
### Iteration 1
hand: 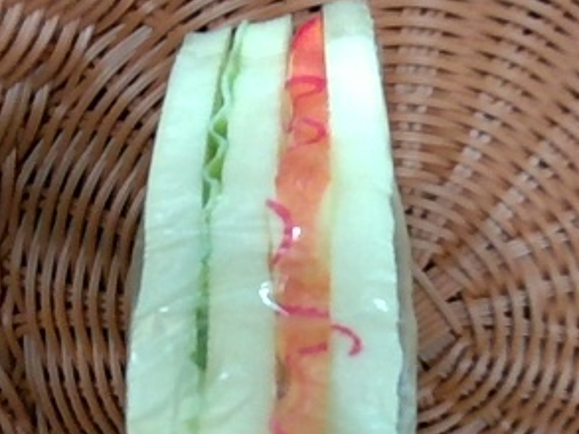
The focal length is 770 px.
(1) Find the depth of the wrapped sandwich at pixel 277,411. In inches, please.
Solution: Approximately 5.1 inches.
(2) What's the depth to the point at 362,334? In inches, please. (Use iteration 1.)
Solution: Approximately 5.3 inches.

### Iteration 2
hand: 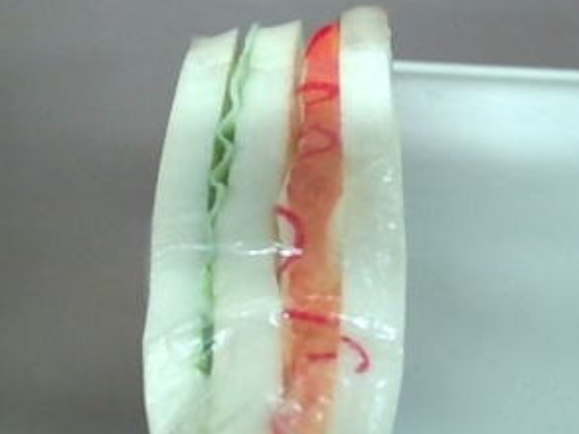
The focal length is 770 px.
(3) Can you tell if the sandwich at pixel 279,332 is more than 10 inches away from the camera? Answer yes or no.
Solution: No.
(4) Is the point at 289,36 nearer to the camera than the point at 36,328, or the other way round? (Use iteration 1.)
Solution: The point at 289,36.

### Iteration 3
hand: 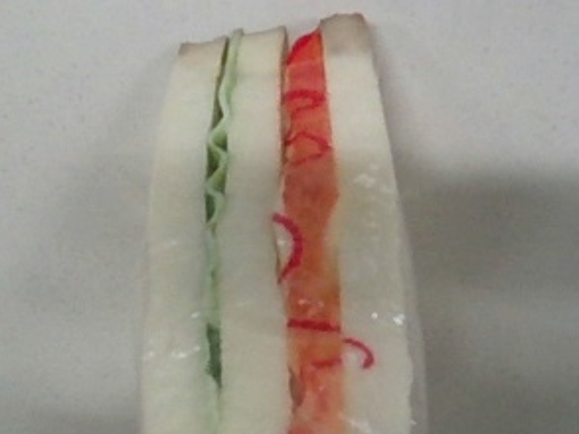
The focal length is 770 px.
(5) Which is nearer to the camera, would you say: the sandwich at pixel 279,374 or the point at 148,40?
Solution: The sandwich at pixel 279,374.
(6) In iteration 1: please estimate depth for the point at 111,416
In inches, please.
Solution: Approximately 8.9 inches.

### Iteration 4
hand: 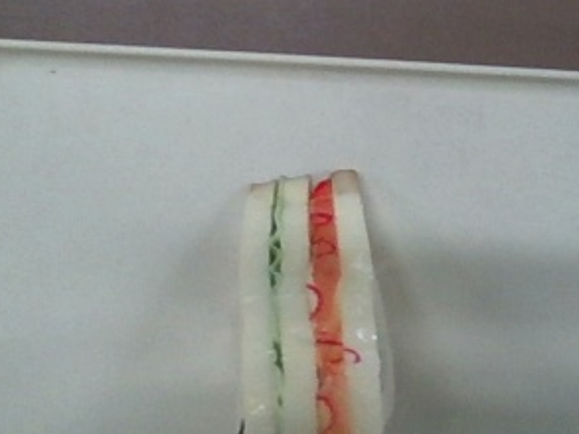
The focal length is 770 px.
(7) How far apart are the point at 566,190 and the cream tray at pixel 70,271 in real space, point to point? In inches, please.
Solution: Approximately 8.6 inches.
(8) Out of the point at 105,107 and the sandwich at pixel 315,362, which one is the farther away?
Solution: The point at 105,107.
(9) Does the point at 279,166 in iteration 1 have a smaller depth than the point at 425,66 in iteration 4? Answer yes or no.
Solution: Yes.
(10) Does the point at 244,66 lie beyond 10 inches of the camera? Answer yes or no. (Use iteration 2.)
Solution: No.
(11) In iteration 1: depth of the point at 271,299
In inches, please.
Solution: Approximately 5.5 inches.
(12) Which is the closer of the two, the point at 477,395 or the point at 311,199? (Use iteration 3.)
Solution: The point at 311,199.
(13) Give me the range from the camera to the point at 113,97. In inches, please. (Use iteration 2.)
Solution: Approximately 11.4 inches.
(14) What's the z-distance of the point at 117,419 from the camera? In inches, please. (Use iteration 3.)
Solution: Approximately 8.5 inches.
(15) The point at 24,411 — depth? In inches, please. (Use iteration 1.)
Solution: Approximately 9.0 inches.
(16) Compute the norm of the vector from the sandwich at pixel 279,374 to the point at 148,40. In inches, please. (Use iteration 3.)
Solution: Approximately 3.8 inches.
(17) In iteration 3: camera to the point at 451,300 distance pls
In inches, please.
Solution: Approximately 8.0 inches.
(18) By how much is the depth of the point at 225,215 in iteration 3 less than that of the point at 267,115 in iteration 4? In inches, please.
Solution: 6.6 inches.
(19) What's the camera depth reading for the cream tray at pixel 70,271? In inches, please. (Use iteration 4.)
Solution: Approximately 13.3 inches.
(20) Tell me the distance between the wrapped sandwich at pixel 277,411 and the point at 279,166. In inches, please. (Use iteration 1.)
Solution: Approximately 1.9 inches.
